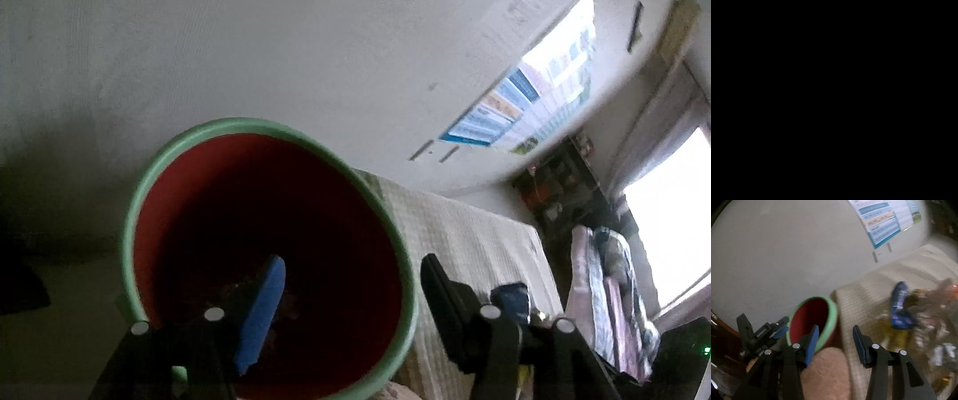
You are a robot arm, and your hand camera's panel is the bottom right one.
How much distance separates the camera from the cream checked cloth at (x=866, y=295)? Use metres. About 0.291 m.
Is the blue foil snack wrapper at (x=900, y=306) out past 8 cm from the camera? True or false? True.
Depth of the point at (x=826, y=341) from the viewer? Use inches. About 9.5 in.
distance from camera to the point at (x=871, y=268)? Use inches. About 23.4 in.
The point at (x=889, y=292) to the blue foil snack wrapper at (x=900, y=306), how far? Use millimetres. About 99 mm.
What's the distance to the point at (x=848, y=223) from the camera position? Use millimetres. About 382 mm.
